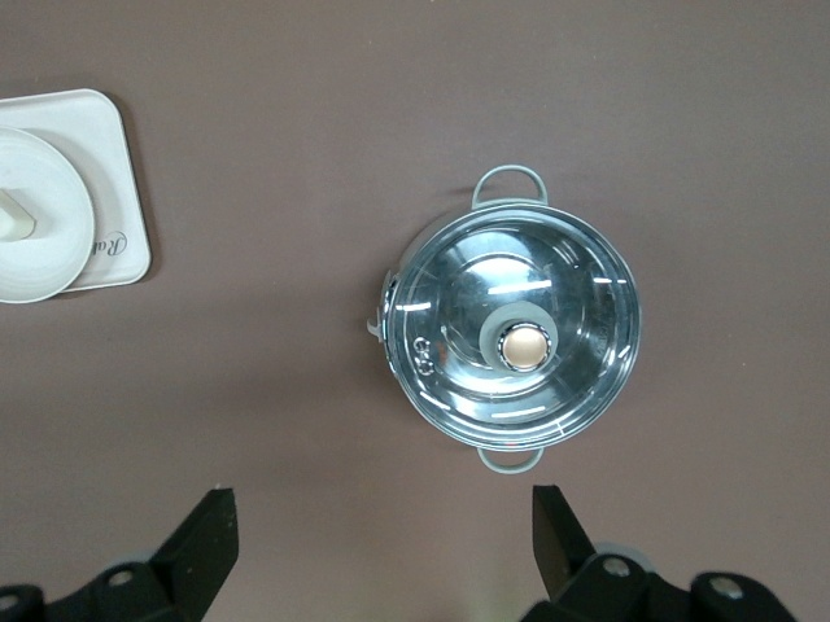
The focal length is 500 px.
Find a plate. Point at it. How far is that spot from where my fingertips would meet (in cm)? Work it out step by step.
Where the fingertips would meet: at (385, 495), depth ≈ 16.4 cm
Plate: at (42, 264), depth ≈ 59.4 cm
Forward = object depth − fingertip depth = 59.4 − 16.4 = 43.0 cm
Right of the fingertips ≈ -43.9 cm
Down from the fingertips ≈ -11.7 cm
Distance = √(forward² + right² + down²) = √(43.0² + (-43.9)² + (-11.7)²) = 62.6 cm
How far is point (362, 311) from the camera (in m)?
0.61
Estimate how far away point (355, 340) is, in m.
0.61
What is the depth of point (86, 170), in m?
0.57
